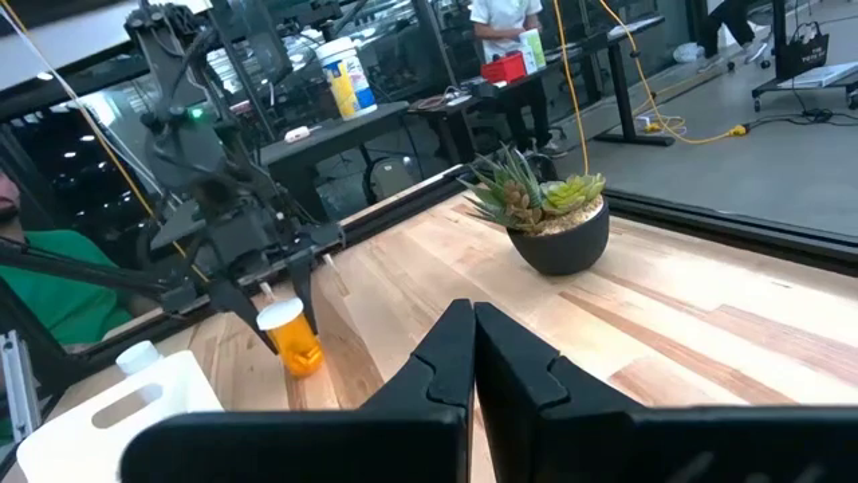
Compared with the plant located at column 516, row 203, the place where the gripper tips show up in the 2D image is lower.
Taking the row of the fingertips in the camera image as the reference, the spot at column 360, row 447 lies below it.
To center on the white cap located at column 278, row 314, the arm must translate left.
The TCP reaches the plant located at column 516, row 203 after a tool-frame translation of 66mm to the right, 54mm down and 304mm forward.
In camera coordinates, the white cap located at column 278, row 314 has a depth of 420mm.
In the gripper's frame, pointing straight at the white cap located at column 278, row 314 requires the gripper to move down.
